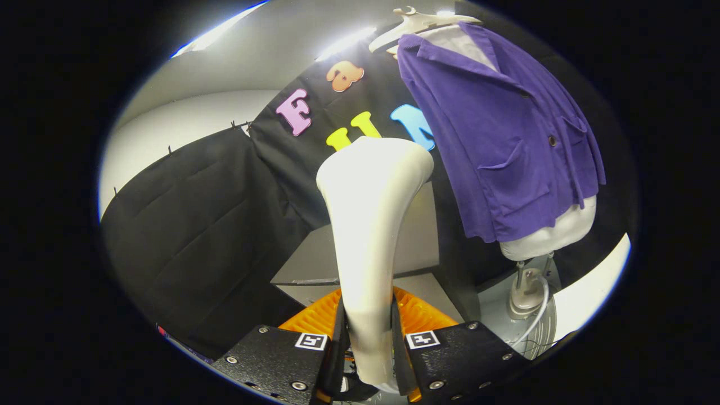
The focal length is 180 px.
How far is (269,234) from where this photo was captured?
1.015 metres

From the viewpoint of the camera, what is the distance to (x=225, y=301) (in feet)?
2.108

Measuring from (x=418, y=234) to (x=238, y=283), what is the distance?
39.51 inches

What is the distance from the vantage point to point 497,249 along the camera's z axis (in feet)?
2.835

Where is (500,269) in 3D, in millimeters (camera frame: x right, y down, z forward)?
(879, 447, 909)

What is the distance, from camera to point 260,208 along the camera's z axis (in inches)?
40.30

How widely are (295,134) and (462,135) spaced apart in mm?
1027

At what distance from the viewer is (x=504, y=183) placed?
1.040 feet

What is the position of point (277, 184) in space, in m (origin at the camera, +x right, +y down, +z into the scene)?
(-0.604, -0.203, 1.151)

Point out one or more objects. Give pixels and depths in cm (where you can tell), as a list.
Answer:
- white dress form [554, 233]
- cream-white garment steamer [368, 225]: 11.1 cm
- white cord [536, 320]
- pale hanger [416, 22]

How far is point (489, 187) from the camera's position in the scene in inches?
13.44

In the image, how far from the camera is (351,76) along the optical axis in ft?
2.523

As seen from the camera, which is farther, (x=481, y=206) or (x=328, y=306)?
(x=481, y=206)

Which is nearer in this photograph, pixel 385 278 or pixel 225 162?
pixel 385 278

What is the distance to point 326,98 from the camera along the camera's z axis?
0.871 m

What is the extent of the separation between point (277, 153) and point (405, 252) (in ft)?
3.800

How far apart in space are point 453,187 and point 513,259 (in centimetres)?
29.2

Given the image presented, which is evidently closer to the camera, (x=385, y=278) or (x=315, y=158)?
(x=385, y=278)
